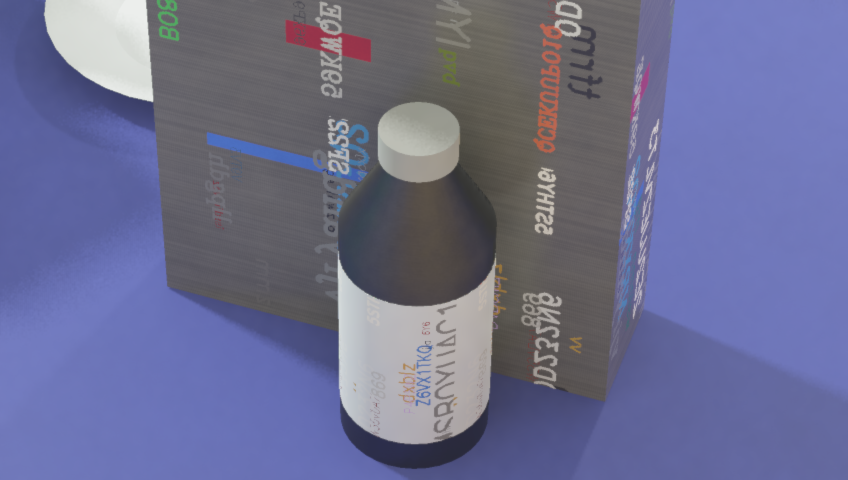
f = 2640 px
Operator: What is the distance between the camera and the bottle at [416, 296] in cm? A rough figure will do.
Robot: Approximately 99 centimeters.
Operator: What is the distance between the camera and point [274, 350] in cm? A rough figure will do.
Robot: Approximately 110 centimeters.
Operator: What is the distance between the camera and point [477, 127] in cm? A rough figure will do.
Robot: Approximately 101 centimeters.
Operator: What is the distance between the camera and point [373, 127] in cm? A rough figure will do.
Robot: Approximately 102 centimeters.
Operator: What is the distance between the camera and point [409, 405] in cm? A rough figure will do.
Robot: Approximately 103 centimeters.
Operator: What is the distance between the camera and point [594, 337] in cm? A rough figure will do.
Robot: Approximately 106 centimeters.
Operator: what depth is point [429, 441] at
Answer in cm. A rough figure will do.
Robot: Maybe 105 centimeters.
